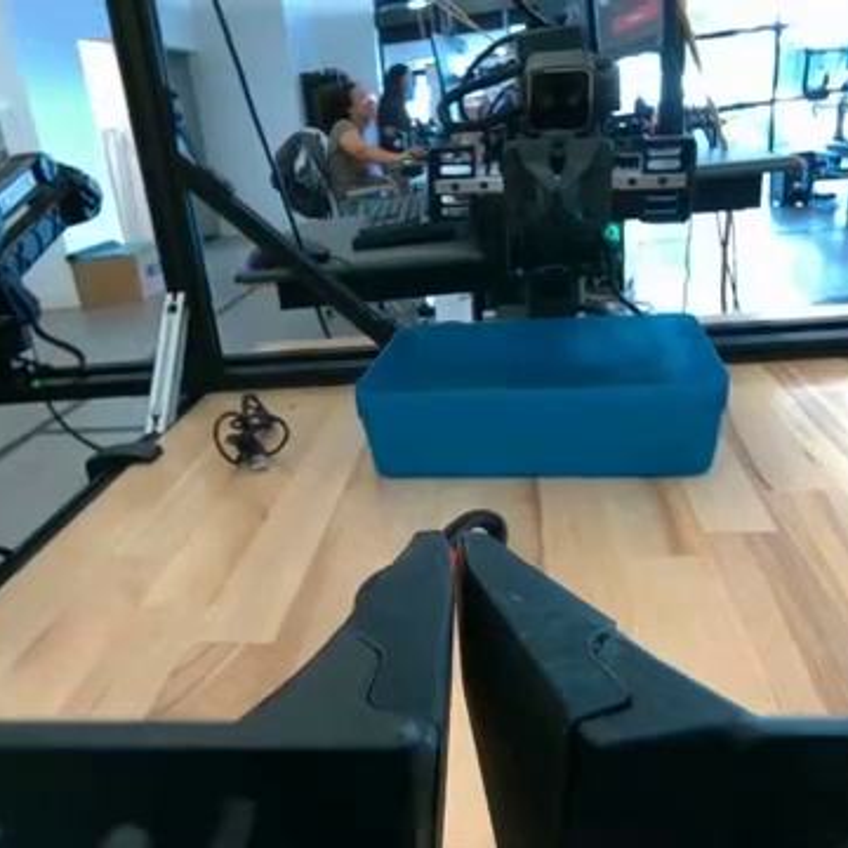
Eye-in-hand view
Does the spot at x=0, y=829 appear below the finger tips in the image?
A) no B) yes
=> B)
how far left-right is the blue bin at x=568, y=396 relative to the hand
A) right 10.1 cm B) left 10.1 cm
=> A)
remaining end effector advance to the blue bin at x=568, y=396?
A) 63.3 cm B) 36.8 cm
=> B)
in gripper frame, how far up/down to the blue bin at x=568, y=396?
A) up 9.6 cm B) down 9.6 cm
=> B)
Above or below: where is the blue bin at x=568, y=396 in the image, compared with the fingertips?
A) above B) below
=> A)
